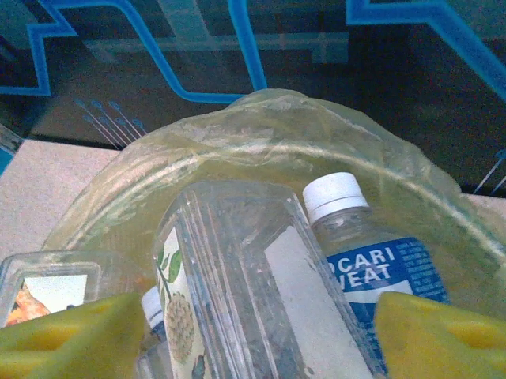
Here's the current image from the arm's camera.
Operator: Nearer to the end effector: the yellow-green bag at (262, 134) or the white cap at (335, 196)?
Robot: The white cap
